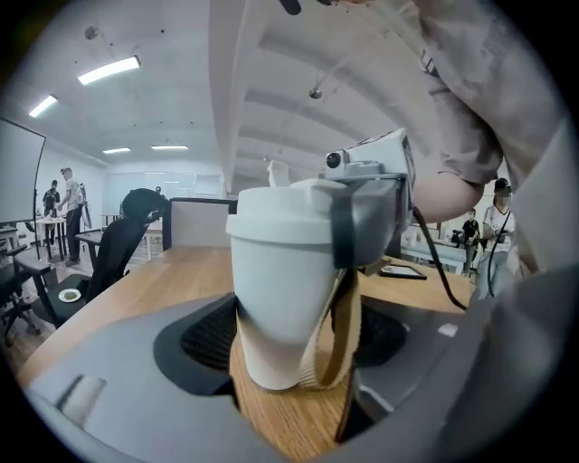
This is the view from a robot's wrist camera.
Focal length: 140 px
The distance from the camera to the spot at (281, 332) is 6.6 centimeters.
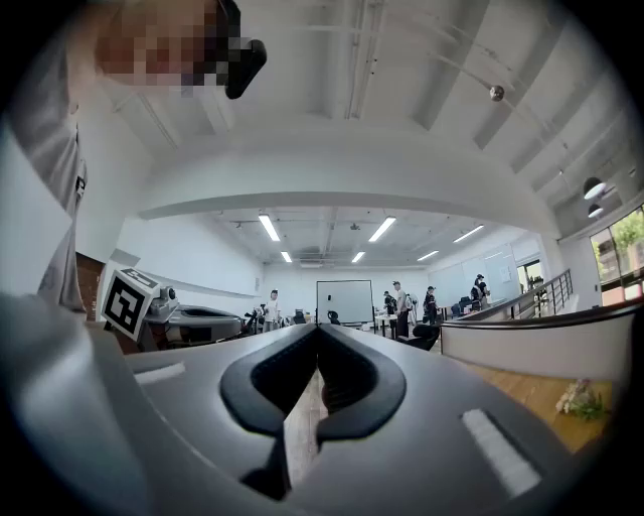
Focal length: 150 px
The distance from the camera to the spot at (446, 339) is 94.4 centimeters.
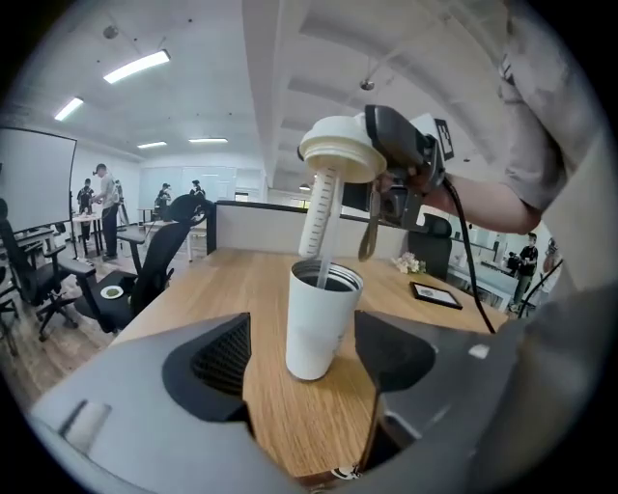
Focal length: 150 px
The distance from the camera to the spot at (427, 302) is 42.0 centimeters.
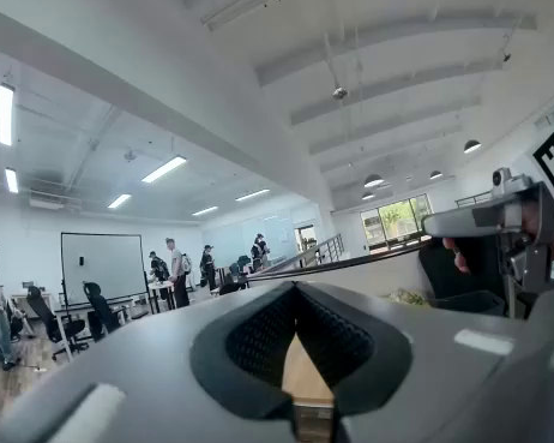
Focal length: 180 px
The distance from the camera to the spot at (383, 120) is 395.7 centimeters.
